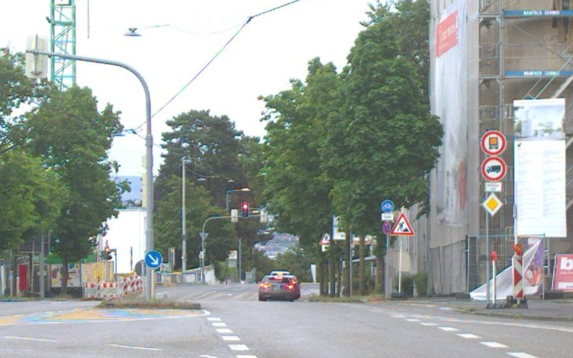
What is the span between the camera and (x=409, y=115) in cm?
7660

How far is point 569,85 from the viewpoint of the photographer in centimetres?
7729

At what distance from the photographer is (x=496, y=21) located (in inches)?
3017

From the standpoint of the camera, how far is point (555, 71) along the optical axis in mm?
75889

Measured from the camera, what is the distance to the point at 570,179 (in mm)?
72415

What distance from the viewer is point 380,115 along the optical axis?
75.9m

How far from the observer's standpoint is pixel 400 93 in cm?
7615

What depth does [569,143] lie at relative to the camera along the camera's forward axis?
72429 millimetres
